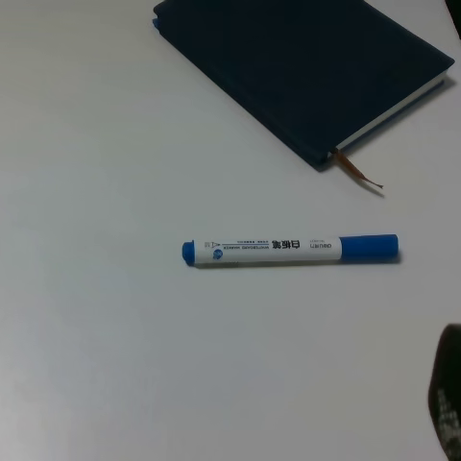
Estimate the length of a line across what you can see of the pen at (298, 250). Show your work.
Actual span ≈ 14.2 cm
Endpoints: (182, 254), (397, 247)
Span in pixels = √((397 − 182)² + (254 − 247)²) = 215 px
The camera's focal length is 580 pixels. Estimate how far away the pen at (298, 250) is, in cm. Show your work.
Depth = focal length × actual span ÷ span in pixels = 580 × 14.2 ÷ 215 = 38.3 cm
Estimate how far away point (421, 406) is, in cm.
9.8
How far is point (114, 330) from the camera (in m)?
0.365
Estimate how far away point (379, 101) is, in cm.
45.4
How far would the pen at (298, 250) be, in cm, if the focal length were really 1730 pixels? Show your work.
Depth = focal length × actual span ÷ span in pixels = 1730 × 14.2 ÷ 215 = 114.3 cm
